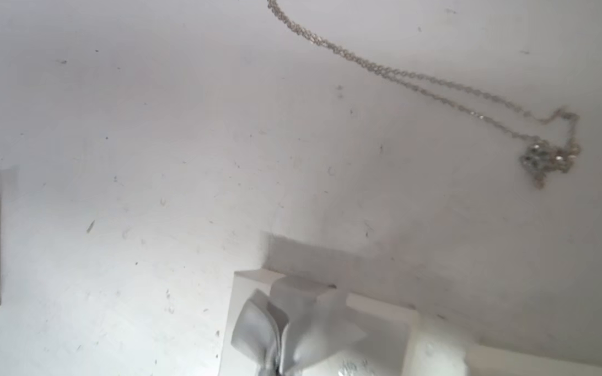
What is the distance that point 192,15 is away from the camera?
0.216 meters

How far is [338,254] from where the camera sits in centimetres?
16.3

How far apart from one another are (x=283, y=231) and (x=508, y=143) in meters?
0.099

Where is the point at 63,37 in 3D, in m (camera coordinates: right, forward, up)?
(-0.155, 0.259, 0.089)

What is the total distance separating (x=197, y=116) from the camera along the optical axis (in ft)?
0.670

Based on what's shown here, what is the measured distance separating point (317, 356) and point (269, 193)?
7.6 cm

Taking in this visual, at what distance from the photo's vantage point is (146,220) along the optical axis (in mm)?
208

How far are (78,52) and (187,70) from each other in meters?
0.091

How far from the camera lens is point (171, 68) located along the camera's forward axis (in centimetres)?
21.7

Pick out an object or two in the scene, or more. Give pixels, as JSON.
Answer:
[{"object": "thin silver necklace", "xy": [440, 85]}]

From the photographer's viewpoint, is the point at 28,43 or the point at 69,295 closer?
the point at 69,295

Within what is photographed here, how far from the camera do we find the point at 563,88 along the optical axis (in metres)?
0.140

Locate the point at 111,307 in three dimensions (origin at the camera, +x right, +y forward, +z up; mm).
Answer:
(-109, 210, -65)

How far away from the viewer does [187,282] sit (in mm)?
191

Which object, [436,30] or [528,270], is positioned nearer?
[528,270]

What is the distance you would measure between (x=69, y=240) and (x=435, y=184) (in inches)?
8.53

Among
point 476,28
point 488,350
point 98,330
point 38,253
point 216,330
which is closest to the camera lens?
point 488,350

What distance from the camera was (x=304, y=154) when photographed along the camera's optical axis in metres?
0.177
